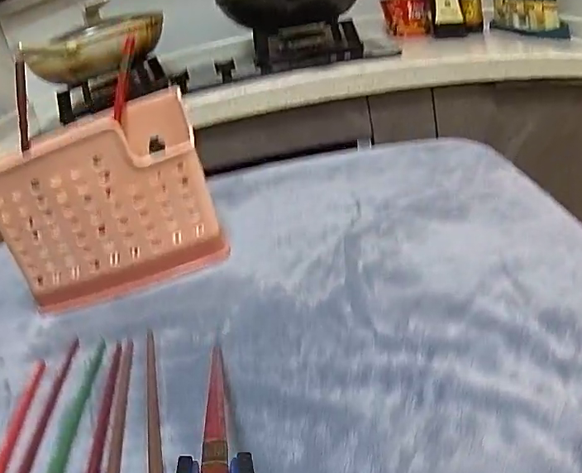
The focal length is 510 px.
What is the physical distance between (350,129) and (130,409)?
697 millimetres

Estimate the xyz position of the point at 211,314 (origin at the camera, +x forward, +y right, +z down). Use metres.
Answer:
(0.366, -0.058, 0.056)

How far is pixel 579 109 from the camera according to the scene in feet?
2.927

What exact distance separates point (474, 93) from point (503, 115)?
7.4 cm

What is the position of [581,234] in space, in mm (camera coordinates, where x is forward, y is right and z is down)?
(375, 239, -14)

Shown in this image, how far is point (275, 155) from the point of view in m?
0.894

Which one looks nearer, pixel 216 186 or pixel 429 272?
pixel 429 272

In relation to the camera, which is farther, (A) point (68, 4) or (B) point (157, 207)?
(A) point (68, 4)

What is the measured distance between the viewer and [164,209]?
416 millimetres

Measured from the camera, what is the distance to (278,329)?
13.17 inches

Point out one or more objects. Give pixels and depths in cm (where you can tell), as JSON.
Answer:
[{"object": "dark red chopstick", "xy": [216, 412]}, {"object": "holder", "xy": [102, 213], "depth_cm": 39.8}]

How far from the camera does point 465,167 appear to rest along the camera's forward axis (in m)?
0.530

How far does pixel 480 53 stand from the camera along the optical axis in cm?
88.9

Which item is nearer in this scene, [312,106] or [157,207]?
[157,207]

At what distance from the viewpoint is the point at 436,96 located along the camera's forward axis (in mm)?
868

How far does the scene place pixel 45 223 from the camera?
39.2cm

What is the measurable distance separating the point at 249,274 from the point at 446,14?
0.960 meters

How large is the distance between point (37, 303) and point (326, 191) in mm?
304
